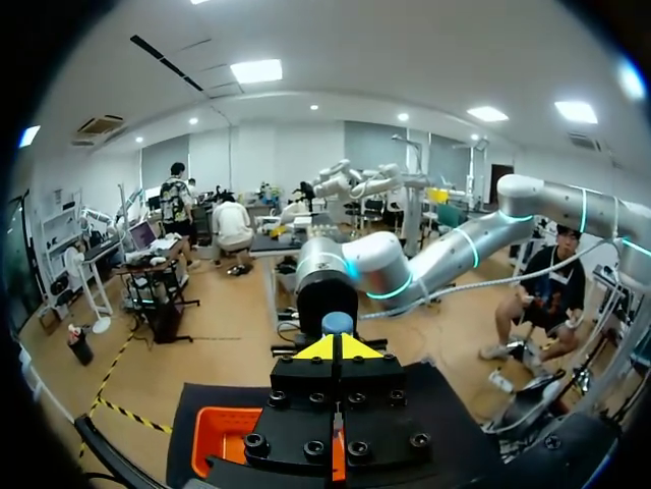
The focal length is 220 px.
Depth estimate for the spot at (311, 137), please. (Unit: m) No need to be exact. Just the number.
4.3

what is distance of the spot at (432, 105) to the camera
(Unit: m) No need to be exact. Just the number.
2.9

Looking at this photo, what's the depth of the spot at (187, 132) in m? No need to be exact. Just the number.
3.5

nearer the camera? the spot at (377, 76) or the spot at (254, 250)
spot at (254, 250)

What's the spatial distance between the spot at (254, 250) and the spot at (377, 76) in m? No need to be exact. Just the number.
2.7

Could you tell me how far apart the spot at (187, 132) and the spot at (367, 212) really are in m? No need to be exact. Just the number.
4.5

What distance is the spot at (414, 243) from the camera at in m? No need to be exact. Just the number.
2.2

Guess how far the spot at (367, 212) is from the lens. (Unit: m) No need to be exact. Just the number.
3.9

